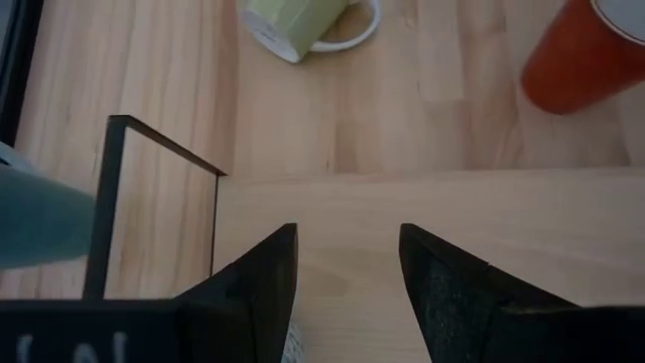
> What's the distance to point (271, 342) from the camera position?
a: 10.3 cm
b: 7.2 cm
b
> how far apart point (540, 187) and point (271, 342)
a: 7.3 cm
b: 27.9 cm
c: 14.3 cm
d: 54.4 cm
b
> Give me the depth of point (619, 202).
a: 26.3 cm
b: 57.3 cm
a
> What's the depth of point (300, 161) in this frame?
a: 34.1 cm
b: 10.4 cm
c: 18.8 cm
a
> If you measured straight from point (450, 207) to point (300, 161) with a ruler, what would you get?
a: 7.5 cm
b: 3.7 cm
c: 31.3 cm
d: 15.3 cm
d
